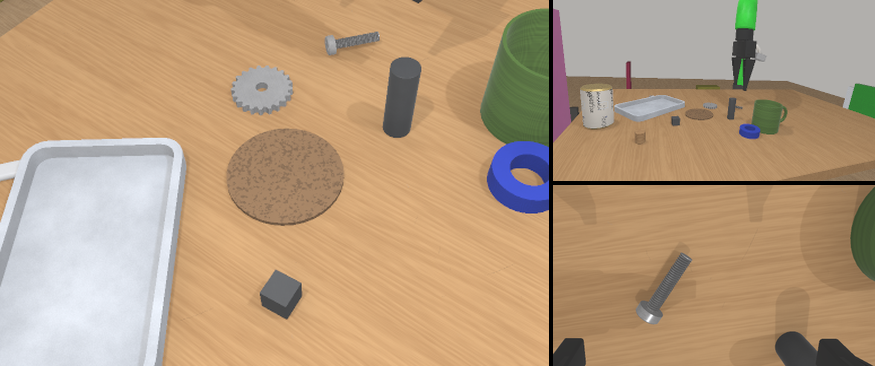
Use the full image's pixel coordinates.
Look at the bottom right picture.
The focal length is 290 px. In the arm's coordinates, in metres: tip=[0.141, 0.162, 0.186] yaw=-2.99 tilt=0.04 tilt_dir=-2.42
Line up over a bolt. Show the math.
Bolt: at (663, 291)
Spot straight below the gripper: (687, 284)
Offset right in the picture ~ -0.018 m
Offset up in the picture ~ -0.001 m
Picture right, in the arm's axes = (cos(yaw), sin(yaw)) = (cos(-2.99), sin(-2.99)) = (-0.989, -0.151)
Picture up, in the arm's axes = (-sin(yaw), cos(yaw)) = (0.151, -0.989)
Move = offset right * picture right + offset up * picture up = -0.018 * (-0.989, -0.151) + (-0.001) * (0.151, -0.989) = (0.018, 0.004) m
New position = tip + move = (0.141, 0.162) + (0.018, 0.004) = (0.159, 0.166) m
Distance to move = sqrt(0.018**2 + 0.004**2) = 0.018 m
Lined up before the move (within 0.02 m)? 0.018 < 0.02, so yes
